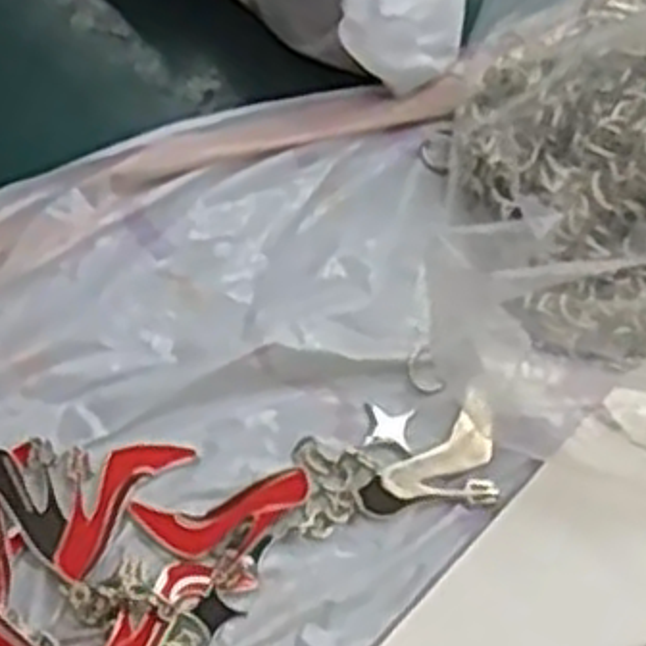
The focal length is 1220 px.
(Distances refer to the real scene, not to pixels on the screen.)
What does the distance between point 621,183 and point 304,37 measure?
0.349 feet

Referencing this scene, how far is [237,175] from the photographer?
35.6cm

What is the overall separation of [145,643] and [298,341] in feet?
0.291

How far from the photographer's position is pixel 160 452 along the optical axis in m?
0.326

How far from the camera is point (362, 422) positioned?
334mm

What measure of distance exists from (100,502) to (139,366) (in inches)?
1.56

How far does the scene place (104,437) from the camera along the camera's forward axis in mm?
327

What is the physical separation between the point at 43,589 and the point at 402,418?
105 millimetres

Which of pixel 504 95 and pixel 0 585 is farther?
pixel 504 95

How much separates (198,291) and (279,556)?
8.0cm

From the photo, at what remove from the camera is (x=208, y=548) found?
315mm

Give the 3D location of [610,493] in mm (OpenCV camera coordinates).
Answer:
(75, 45, 325)

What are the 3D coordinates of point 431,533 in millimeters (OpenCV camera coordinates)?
(28, 55, 321)

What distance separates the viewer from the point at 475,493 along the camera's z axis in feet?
1.066

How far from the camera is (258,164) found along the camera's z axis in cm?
35.8

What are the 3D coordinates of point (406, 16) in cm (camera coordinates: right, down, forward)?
(2.4, -8.7, 34.7)

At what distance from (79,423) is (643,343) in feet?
0.508

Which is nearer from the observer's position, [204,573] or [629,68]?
[204,573]

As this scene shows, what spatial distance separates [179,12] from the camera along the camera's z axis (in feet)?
1.382

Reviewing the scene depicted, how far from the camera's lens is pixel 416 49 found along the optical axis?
354mm
